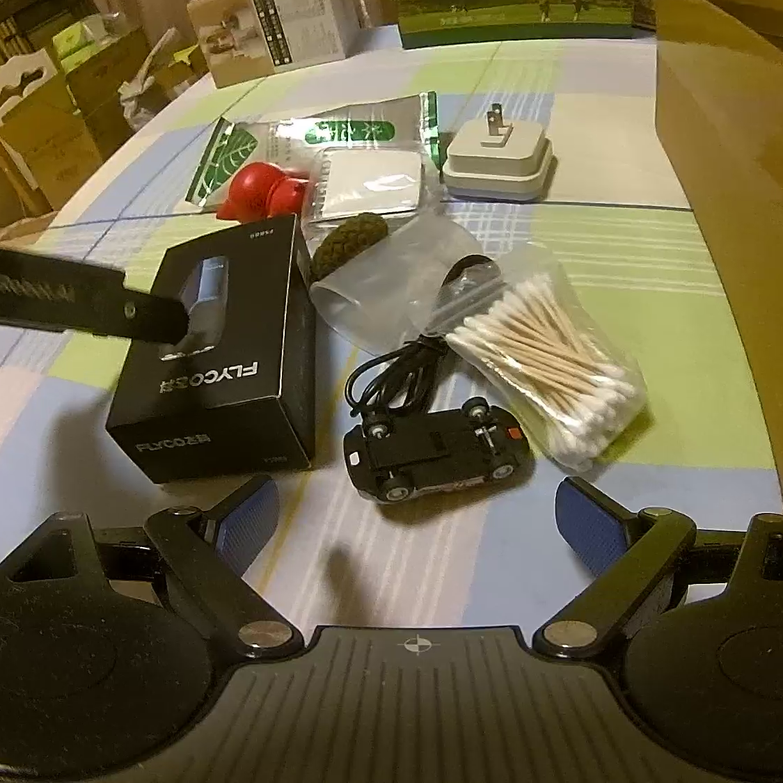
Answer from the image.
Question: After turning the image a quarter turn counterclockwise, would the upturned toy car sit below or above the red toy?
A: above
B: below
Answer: A: above

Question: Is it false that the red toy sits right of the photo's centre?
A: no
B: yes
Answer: B: yes

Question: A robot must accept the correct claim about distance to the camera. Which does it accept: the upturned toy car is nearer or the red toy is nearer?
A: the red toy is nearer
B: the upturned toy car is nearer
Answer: B: the upturned toy car is nearer

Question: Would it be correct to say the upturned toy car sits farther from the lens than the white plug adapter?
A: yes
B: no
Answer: B: no

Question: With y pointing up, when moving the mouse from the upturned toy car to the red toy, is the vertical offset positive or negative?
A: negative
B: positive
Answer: B: positive

